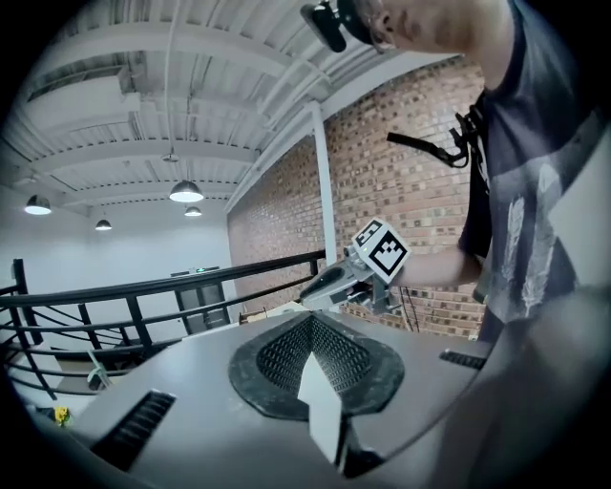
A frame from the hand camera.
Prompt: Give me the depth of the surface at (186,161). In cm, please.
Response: 227.7 cm.

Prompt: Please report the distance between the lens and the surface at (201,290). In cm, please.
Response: 495.4 cm.

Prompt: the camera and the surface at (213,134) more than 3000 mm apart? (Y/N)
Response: N.

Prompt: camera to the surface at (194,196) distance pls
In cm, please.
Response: 178.5 cm.

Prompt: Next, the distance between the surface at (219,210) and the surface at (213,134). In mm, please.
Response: 3732 mm.

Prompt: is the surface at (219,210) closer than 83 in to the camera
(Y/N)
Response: N.

